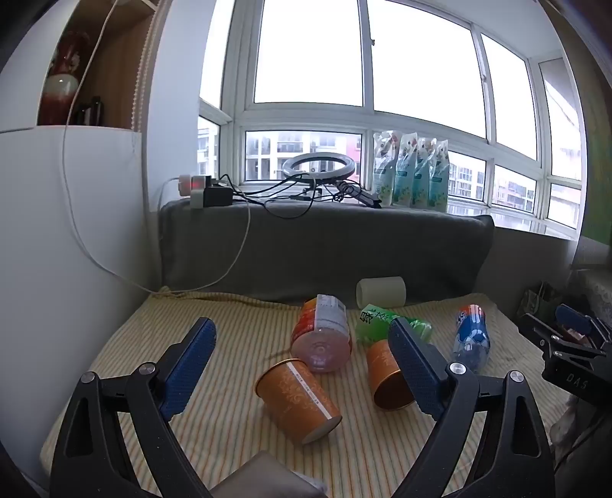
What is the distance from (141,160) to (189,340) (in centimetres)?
54.9

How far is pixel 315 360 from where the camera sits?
0.294m

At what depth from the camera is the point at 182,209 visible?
1.556 ft

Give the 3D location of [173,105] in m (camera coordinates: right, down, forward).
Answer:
(-0.363, -0.421, 0.496)

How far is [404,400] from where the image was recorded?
0.232 m

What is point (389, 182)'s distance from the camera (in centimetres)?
61.3

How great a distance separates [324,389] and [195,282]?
37.6 cm

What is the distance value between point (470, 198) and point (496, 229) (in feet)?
3.230

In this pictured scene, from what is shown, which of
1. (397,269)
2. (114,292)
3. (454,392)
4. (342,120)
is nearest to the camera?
(454,392)

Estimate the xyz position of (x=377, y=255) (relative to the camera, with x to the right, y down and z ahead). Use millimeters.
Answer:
(164, 2, 492)

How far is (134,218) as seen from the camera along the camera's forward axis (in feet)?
1.441

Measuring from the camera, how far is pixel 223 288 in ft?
1.665

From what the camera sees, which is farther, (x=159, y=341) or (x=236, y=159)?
(x=236, y=159)

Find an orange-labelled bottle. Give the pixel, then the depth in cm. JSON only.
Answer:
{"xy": [323, 337], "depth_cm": 28.2}

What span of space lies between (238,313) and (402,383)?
0.322 m

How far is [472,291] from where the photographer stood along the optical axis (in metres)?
0.531

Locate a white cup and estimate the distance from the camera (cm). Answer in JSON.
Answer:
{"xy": [381, 291], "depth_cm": 46.2}

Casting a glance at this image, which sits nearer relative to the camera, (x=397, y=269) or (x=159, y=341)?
(x=159, y=341)

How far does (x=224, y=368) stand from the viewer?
302mm
